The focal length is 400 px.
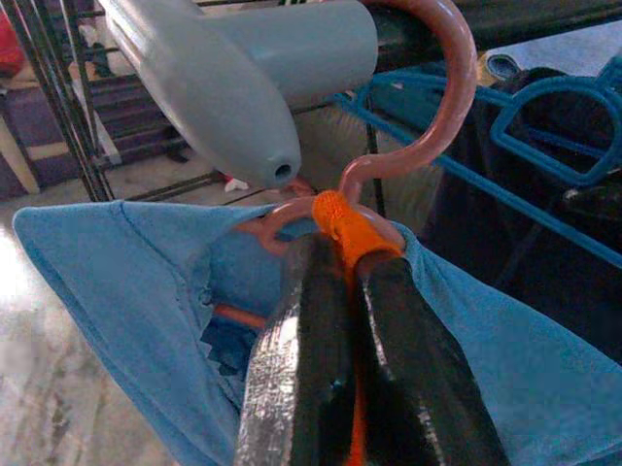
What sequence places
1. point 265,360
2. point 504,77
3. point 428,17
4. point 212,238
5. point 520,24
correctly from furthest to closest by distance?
1. point 504,77
2. point 212,238
3. point 520,24
4. point 428,17
5. point 265,360

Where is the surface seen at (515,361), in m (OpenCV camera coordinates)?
(0.073, 0.047, 0.143)

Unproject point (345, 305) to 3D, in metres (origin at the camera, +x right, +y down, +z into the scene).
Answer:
(0.005, 0.013, 0.069)

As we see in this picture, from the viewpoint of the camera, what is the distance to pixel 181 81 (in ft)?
0.226

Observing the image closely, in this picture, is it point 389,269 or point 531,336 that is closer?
point 389,269

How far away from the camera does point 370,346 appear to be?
0.063m

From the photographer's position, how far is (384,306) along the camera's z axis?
0.066 metres

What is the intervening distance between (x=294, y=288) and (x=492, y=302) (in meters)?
0.099

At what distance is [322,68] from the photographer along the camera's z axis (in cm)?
8.1

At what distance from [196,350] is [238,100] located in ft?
0.448

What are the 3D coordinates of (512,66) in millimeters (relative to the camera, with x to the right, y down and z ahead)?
(319, -267, 635)

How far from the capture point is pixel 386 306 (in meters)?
0.066

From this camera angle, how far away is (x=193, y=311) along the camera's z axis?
0.170 m

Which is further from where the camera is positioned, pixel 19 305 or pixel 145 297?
pixel 19 305

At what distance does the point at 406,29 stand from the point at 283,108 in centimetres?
3.9

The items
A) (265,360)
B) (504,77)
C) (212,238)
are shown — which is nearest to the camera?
(265,360)

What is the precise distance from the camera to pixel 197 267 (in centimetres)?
16.4

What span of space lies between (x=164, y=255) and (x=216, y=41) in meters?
0.111

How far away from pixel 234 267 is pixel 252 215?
0.090 ft

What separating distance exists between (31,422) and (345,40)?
1.024 m

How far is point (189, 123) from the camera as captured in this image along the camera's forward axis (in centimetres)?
7.0

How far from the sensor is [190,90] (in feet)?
0.224

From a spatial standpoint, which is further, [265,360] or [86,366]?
[86,366]
